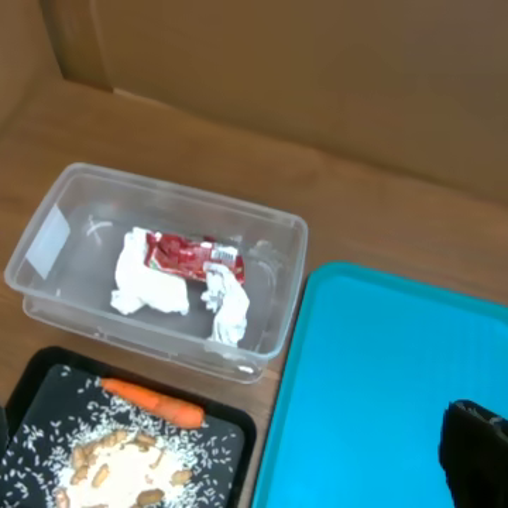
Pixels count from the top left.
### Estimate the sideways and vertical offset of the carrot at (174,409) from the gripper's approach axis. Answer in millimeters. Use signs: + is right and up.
-56, -305

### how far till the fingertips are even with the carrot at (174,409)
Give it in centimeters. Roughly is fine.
31

